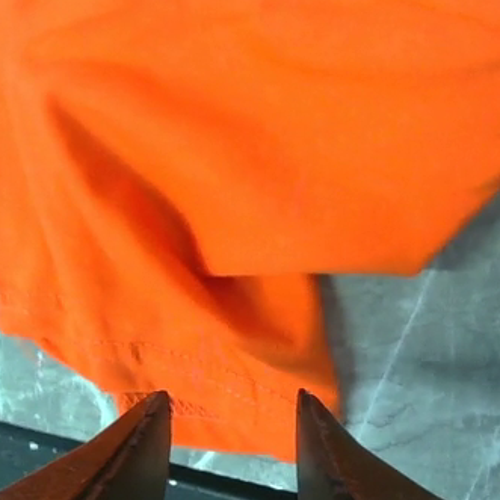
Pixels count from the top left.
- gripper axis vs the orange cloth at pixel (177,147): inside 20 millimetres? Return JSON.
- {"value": false}
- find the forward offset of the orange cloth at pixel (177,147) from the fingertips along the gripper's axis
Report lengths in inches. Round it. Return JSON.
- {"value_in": 2}
